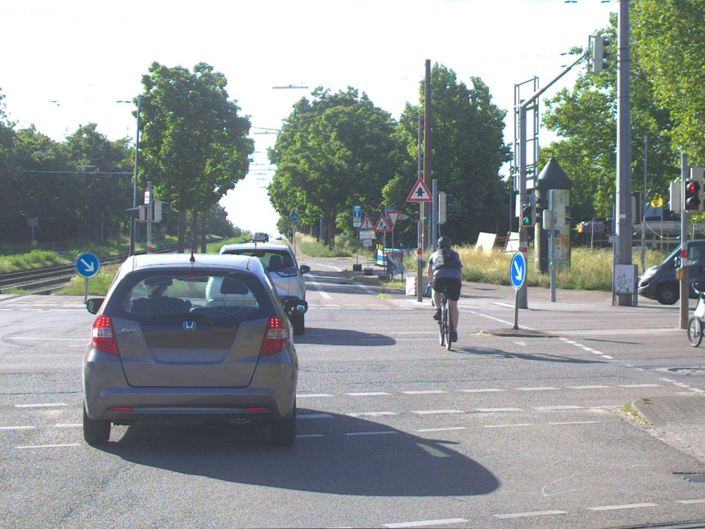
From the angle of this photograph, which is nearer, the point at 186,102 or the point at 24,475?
the point at 24,475

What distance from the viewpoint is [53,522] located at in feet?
29.1

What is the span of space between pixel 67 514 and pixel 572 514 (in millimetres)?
3108

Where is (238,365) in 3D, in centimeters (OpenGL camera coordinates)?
(-83, -73, -1100)

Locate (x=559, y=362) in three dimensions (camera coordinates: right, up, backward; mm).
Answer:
(2955, -1389, -21604)

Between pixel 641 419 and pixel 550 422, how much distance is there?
39.7 inches

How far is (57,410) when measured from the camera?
14817mm

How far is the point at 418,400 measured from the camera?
16.3 metres

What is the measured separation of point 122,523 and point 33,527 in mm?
512

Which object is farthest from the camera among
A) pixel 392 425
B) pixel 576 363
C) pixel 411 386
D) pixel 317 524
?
pixel 576 363

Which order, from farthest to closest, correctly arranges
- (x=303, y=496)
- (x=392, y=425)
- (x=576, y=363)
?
(x=576, y=363) > (x=392, y=425) > (x=303, y=496)

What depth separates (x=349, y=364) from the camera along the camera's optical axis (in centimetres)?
2077

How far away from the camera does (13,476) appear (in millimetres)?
10506

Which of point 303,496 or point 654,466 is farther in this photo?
point 654,466

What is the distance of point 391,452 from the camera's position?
12.2 metres

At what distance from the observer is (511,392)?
17.4 metres

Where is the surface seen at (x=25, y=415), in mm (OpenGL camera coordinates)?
(-3109, -1427, -14327)

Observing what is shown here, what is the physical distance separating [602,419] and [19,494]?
6751 mm

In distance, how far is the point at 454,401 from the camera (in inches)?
636

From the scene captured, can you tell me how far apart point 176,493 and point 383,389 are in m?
7.50

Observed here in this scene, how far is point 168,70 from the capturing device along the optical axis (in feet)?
215

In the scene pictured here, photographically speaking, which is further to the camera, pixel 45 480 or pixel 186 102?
pixel 186 102

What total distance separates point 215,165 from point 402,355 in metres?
42.0
